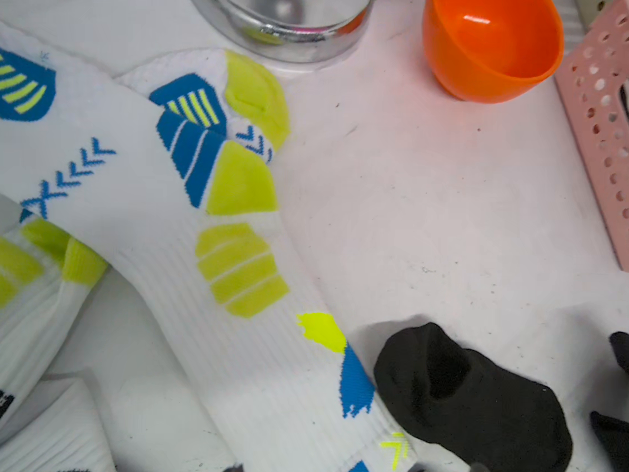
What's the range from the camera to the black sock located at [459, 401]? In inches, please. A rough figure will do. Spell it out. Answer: Nine inches
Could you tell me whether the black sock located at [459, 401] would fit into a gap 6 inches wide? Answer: Yes
